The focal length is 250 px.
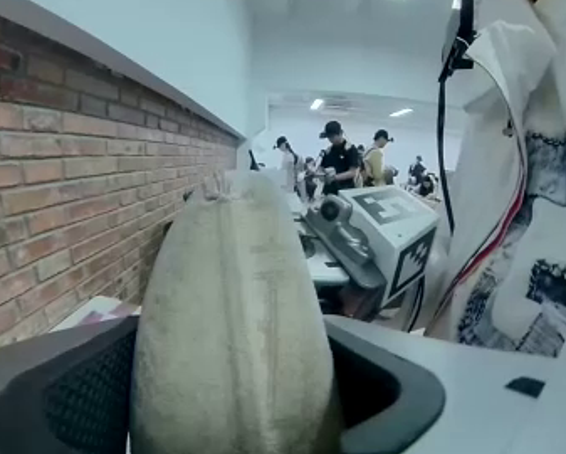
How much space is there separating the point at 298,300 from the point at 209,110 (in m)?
1.330

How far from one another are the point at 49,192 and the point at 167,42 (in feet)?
1.967

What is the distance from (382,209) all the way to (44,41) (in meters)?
0.693

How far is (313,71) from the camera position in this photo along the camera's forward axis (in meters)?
2.711

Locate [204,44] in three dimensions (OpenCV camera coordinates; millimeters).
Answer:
(-340, -871, 977)

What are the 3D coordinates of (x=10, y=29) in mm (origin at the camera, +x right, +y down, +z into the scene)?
(-487, -366, 207)

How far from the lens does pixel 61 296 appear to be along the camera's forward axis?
1.583 feet

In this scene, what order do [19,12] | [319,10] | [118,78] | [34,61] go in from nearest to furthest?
[19,12], [34,61], [118,78], [319,10]

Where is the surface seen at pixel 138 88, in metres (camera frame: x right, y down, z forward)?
(-0.505, -0.502, 0.725)

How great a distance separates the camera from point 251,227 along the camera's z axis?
9.3 centimetres

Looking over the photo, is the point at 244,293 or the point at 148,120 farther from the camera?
the point at 148,120

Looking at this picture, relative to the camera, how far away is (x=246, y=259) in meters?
0.085

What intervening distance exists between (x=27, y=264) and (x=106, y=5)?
601mm

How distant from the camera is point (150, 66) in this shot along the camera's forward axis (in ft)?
1.833

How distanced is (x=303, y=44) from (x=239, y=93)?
1285 millimetres

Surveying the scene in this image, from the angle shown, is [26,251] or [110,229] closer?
[26,251]

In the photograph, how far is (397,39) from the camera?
2565 mm

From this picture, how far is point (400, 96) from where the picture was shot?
2.880 meters

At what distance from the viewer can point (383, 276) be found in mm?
186

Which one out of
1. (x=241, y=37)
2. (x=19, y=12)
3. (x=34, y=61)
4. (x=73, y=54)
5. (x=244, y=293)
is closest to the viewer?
(x=244, y=293)

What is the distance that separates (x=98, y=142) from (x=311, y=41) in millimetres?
2911

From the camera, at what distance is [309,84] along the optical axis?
2774 millimetres

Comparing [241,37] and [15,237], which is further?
[241,37]
